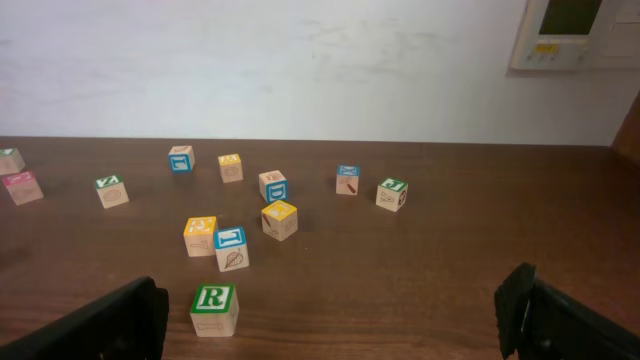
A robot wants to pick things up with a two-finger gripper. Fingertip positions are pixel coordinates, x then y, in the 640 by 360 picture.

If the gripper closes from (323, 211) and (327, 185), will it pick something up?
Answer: No

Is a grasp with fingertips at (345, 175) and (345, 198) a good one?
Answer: Yes

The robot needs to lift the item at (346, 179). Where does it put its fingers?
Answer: [[326, 192], [367, 180]]

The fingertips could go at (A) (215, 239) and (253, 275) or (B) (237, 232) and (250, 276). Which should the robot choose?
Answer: B

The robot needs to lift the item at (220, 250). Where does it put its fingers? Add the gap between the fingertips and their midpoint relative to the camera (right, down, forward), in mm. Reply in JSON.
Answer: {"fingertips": [[206, 279], [255, 236]], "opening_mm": 74, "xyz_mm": [-88, 81, 339]}

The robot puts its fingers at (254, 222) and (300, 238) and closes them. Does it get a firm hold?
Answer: Yes

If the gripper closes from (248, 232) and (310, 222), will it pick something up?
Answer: Yes

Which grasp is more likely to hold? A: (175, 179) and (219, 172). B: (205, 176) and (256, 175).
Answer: B

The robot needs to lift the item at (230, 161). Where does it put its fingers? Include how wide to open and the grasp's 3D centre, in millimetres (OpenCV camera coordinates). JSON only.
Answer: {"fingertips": [[209, 178], [251, 170]], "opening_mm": 63, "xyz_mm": [-131, -8, 493]}

